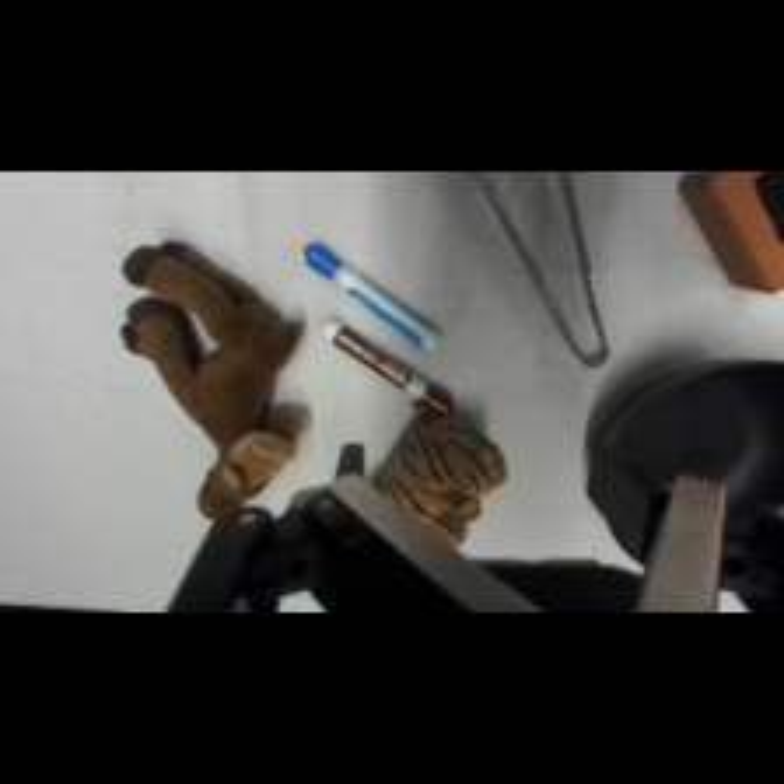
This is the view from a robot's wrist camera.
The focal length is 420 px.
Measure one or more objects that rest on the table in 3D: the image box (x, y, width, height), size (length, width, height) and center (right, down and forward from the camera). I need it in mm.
- brown plush toy: [378, 410, 130, 136]; [86, 85, 65]; [43, 66, 354] mm
- brown plush toy: [122, 242, 186, 276]; [214, 137, 65]; [-136, -11, 345] mm

